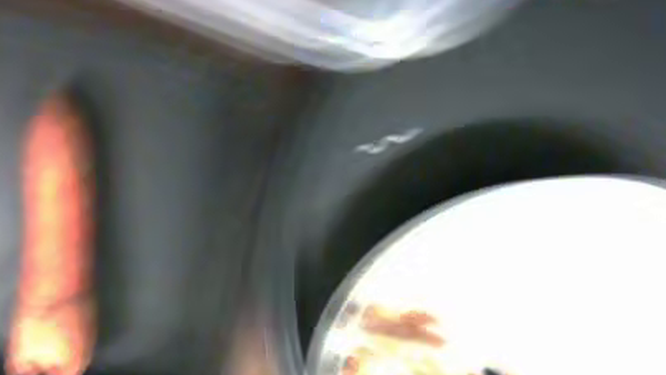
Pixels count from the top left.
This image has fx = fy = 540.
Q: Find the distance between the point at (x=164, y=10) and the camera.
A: 20.4 centimetres
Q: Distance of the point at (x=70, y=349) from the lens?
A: 23.2 centimetres
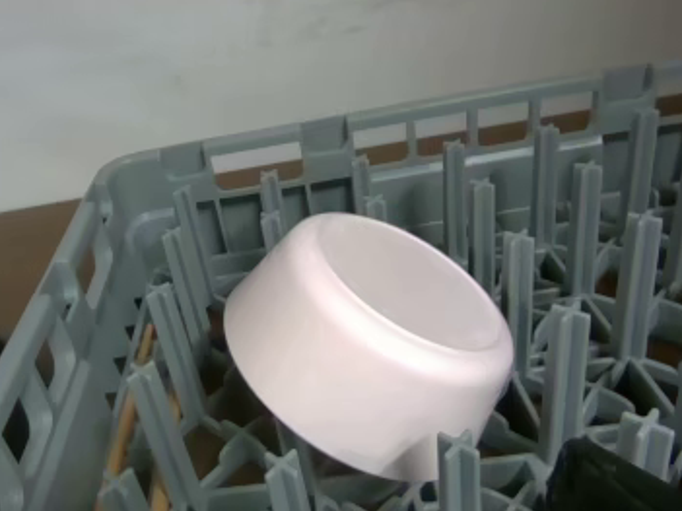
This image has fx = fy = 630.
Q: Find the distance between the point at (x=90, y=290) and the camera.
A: 31.8 centimetres
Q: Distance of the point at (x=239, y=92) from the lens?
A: 58.1 centimetres
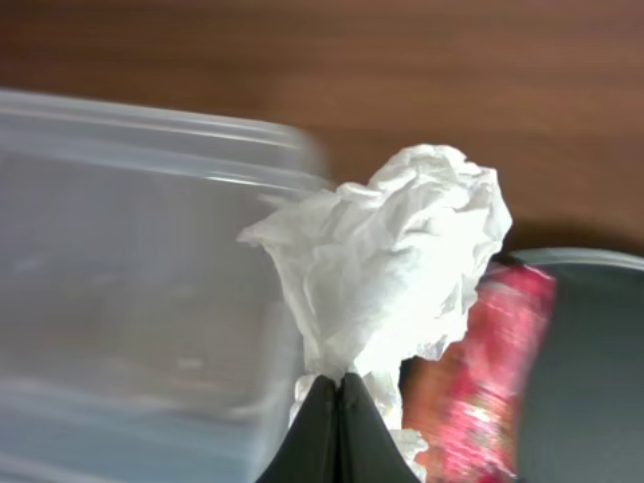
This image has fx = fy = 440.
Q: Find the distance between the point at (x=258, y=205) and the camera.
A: 30.0 centimetres
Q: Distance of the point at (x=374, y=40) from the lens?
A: 30.3 centimetres
